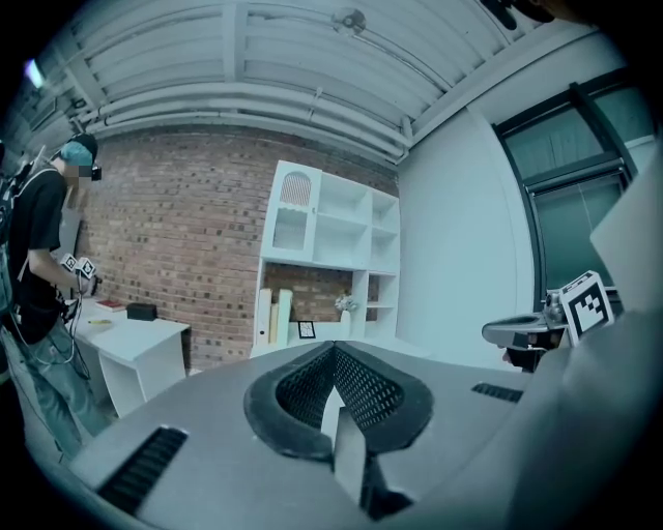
Prompt: How far away from the viewer does the spot at pixel column 209, row 167 sit in millimeters? Return JSON.
Response: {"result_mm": 988}

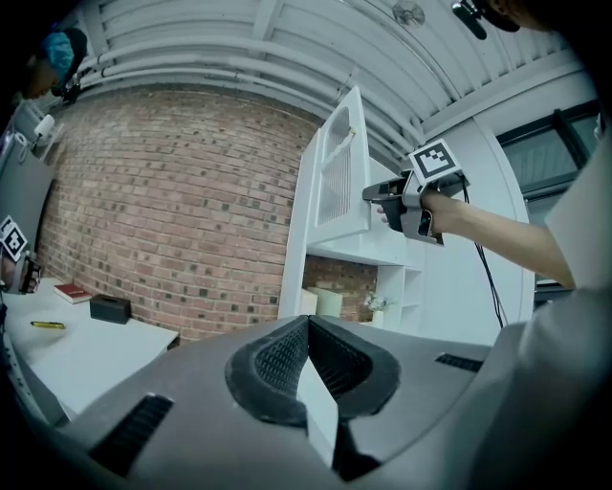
Prompt: How far away from the viewer does the spot at pixel column 186, row 263 sit in millimeters? Return JSON.
Response: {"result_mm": 616}

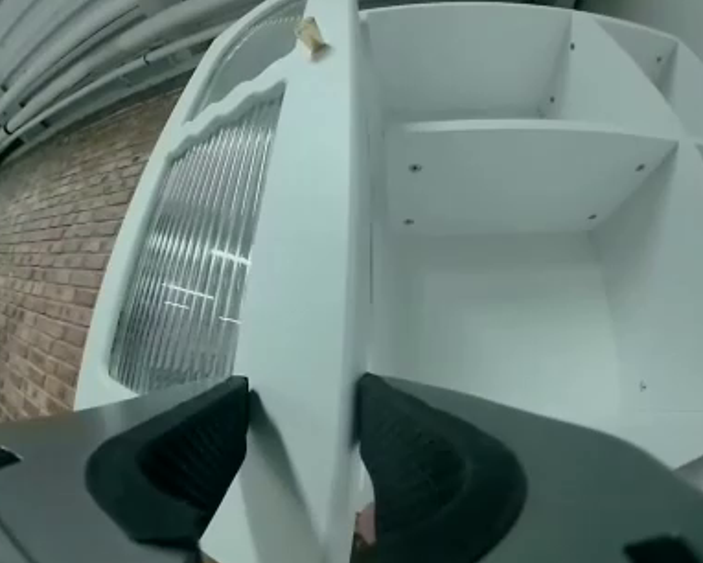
Prompt: How far away from the viewer does the spot at pixel column 157, row 118 sit in millimeters? Return JSON.
Response: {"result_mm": 834}

